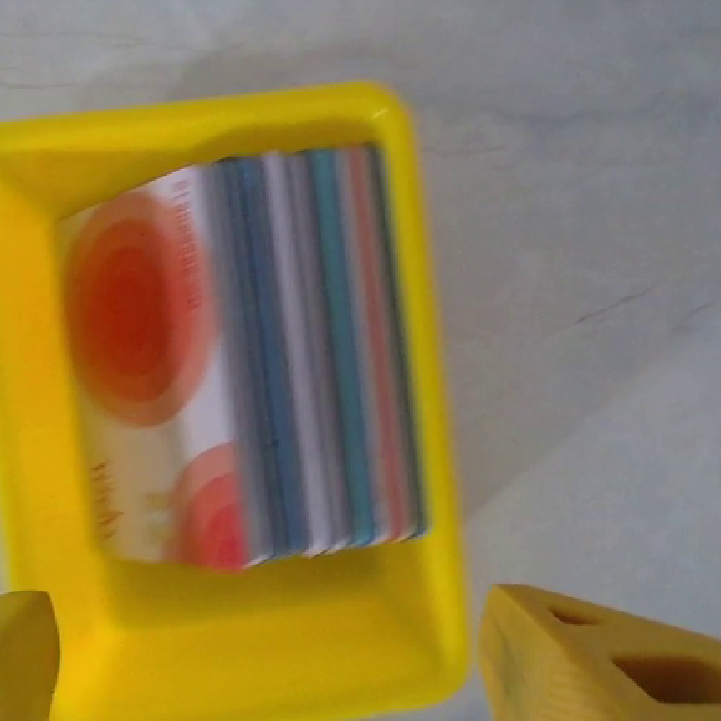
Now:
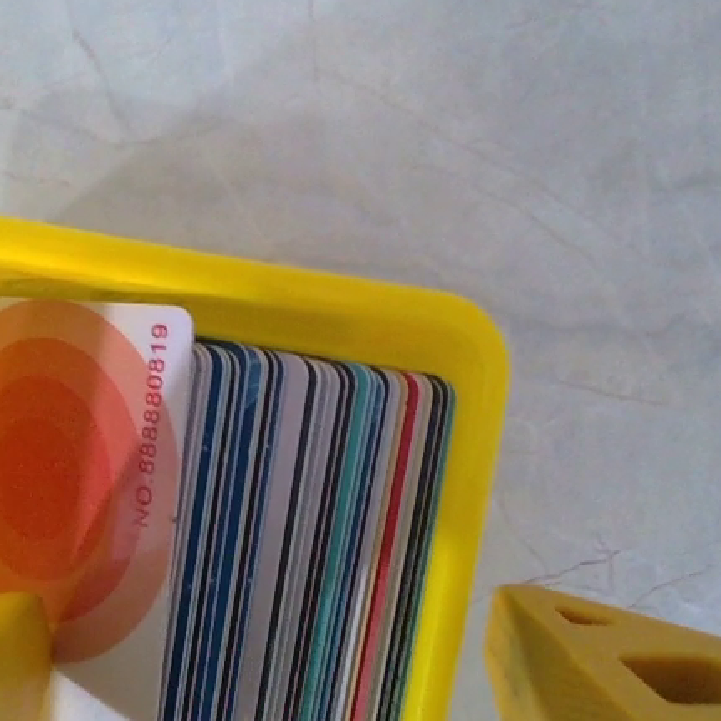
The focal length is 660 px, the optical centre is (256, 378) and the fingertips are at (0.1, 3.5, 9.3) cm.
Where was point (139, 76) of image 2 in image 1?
[221, 0]
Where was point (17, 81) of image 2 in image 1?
[144, 25]
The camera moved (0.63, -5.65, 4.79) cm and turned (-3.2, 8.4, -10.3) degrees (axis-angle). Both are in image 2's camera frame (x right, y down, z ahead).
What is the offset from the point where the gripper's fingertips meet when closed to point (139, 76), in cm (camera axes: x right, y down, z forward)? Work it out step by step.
In image 1: (221, 0)
Lens distortion: small
Without the rotation = (221, 0) rotated by (3.2, -8.4, 10.3) degrees = (196, -64)
Disparity in y = -64 − 76 = -140 px
Pixels from centre = -64 − 378 = -442 px
Depth = (focal length × move down − pixels from centre × move ahead) ÷ disparity = (660 × (-5.65) − (-442) × 4.79) ÷ (-140) = (-3729 − (-2117.18)) ÷ (-140) = -1611.82 ÷ (-140) = 11.5 cm
Right of the camera = (x − centre x) × depth ÷ focal length = (139 − 256) × 11.5 ÷ 660 = -2.0 cm
Down from the camera = (y − centre y) × depth ÷ focal length = (76 − 378) × 11.5 ÷ 660 = -5.3 cm
From the fingertips = (right, down, depth) − fingertips = (-2.0, -5.3, 11.5) − (0.1, 3.5, 9.3) = (-2.1, -8.8, 2.2) cm
Between the fingers? no
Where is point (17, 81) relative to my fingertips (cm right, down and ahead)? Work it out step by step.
In image 1: (144, 25)
Lens distortion: small
Without the rotation = (144, 25) rotated by (3.2, -8.4, 10.3) degrees = (110, -60)
Disparity in y = -60 − 81 = -141 px
Pixels from centre = -60 − 378 = -438 px
Depth = (focal length × move down − pixels from centre × move ahead) ÷ disparity = (660 × (-5.65) − (-438) × 4.79) ÷ (-141) = (-3729 − (-2098.02)) ÷ (-141) = -1630.98 ÷ (-141) = 11.6 cm
Right of the camera = (x − centre x) × depth ÷ focal length = (17 − 256) × 11.6 ÷ 660 = -4.2 cm
Down from the camera = (y − centre y) × depth ÷ focal length = (81 − 378) × 11.6 ÷ 660 = -5.2 cm
From the fingertips = (right, down, depth) − fingertips = (-4.2, -5.2, 11.6) − (0.1, 3.5, 9.3) = (-4.3, -8.7, 2.3) cm
Between the fingers? no
